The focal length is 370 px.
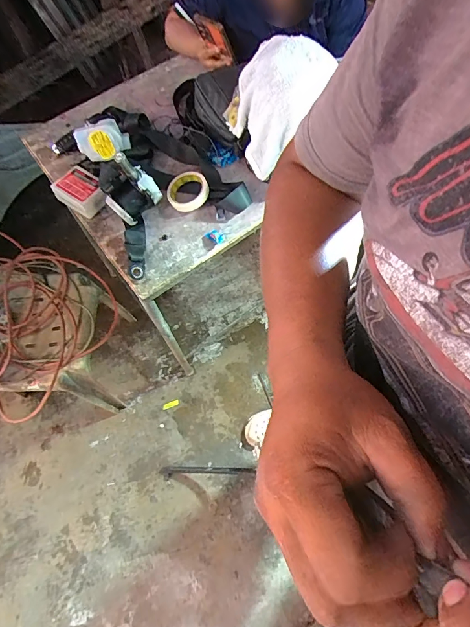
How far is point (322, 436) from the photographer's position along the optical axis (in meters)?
0.190

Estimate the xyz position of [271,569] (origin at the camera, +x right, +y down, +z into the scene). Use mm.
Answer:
(117, 817, 1196)

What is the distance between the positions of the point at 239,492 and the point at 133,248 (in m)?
0.917

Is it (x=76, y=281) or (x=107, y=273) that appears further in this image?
(x=107, y=273)

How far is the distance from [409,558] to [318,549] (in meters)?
0.041

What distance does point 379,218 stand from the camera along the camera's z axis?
0.775ft

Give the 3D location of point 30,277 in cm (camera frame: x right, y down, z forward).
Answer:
(-63.0, -11.1, 115.0)

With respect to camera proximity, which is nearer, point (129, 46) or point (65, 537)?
point (65, 537)

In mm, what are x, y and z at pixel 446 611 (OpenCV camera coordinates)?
(82, 115, 144)

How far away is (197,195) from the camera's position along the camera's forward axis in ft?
2.814

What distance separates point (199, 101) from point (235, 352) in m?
0.884

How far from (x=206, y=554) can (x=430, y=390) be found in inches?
49.43

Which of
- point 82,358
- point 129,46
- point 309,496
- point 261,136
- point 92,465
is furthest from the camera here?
point 129,46

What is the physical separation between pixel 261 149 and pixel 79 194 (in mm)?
409

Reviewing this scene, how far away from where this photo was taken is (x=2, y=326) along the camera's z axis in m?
1.107

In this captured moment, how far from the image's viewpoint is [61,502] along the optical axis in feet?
4.199

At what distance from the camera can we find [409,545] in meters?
0.167

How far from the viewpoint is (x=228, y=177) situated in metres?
0.900

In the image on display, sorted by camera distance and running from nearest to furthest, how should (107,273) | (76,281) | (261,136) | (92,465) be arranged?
(261,136) → (76,281) → (92,465) → (107,273)

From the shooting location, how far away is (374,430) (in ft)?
0.632

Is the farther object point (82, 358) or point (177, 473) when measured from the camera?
point (177, 473)

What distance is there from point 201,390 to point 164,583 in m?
0.617

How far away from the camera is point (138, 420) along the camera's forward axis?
4.509ft
